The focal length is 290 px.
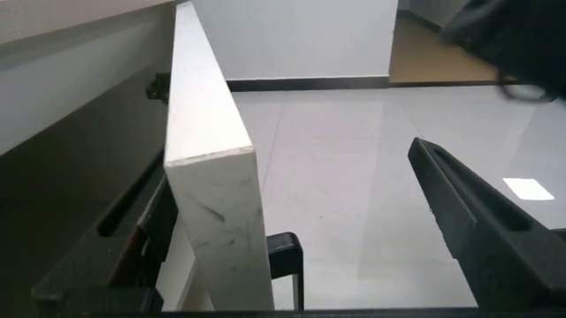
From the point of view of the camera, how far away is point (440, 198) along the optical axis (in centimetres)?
9.8

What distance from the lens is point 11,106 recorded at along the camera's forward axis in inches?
6.93
